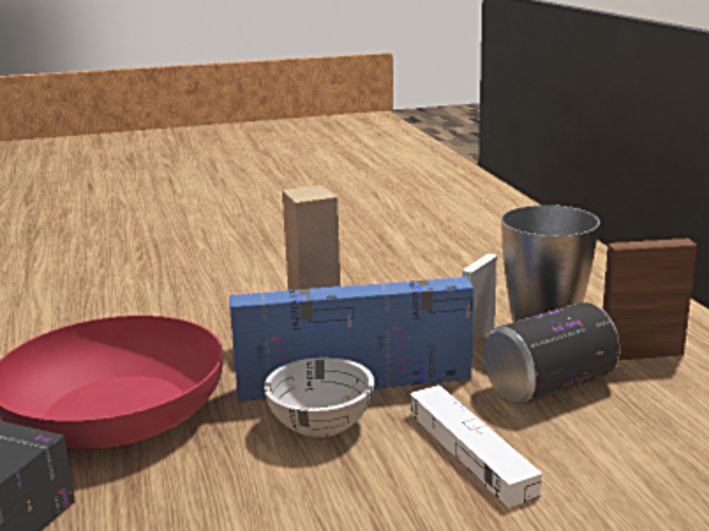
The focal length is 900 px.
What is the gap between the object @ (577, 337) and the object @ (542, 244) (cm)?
2
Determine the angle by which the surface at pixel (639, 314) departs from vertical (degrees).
0
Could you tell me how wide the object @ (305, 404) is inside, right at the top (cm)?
9
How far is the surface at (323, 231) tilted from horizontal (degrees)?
90
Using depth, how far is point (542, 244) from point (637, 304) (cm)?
11
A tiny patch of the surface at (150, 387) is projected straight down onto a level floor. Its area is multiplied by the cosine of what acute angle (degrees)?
1
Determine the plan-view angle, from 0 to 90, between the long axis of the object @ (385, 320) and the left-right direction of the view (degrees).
7
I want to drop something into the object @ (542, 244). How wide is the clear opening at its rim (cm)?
10
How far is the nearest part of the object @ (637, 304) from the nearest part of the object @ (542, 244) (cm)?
2
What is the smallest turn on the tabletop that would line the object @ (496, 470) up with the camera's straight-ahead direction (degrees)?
24
